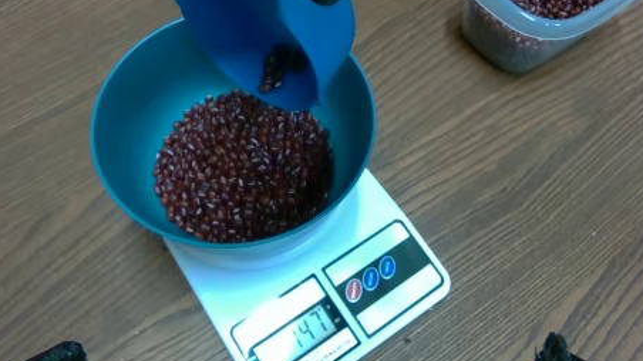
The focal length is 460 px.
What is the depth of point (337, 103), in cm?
31.8
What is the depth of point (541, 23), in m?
0.342
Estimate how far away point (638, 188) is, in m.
0.368
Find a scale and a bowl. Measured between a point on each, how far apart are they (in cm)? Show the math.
Scale: at (307, 304), depth ≈ 30.9 cm
Bowl: at (165, 76), depth ≈ 31.5 cm
Gap across the image ≈ 18.3 cm
Depth gap = 31.5 − 30.9 = 0.6 cm
Straight-line distance = √(gap across the image² + depth gap²) = √(18.3² + 0.6²) = 18.3 cm
